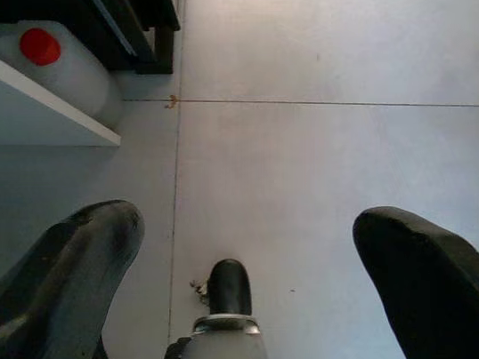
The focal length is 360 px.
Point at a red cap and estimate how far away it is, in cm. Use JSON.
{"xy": [44, 51], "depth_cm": 44.0}
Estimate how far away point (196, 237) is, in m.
0.651
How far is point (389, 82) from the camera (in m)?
0.655
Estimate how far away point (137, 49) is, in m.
0.569
